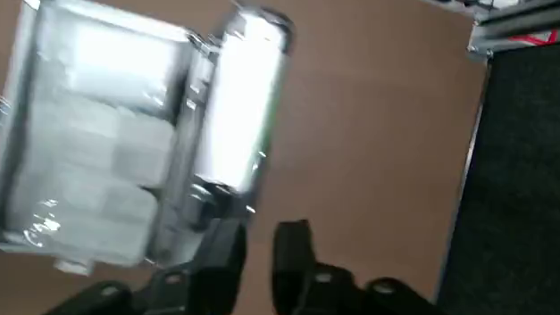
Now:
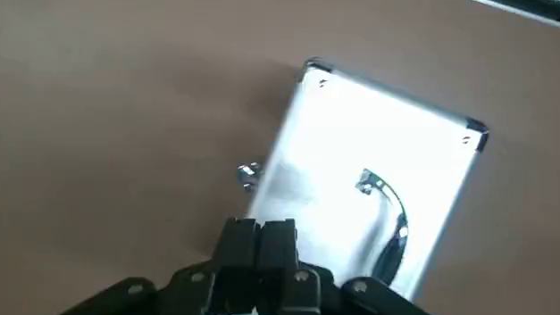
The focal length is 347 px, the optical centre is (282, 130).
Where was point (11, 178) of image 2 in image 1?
out of view
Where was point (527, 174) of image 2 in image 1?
[294, 86]
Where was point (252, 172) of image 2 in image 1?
[3, 106]
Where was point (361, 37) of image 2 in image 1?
out of view
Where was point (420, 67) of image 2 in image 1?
[189, 1]
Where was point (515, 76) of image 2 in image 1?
[272, 3]
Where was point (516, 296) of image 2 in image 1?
[302, 189]
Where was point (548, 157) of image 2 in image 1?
[308, 70]
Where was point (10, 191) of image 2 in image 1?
out of view
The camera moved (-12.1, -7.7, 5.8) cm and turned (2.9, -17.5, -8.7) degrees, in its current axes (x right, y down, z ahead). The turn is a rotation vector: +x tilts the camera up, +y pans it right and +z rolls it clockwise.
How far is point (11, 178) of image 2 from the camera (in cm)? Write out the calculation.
In image 1: out of view, so can't triangulate
Depth ≈ 46.7 cm
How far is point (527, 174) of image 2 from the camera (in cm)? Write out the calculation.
In image 1: (294, 86)
Lens distortion: small
Corrected for the turn = (294, 86) rotated by (-2.9, 17.5, 8.7) degrees = (410, 112)
Shift in x = 410 − 527 = -117 px
Pixels from centre = 410 − 282 = 128 px
Depth = (focal length × move right − pixels from centre × move ahead) / shift = (347 × (-12.1) − 128 × 5.8) / (-117) = (-4198.7 − 742.4) / (-117) = -4941.1 / (-117) = 42.2 cm
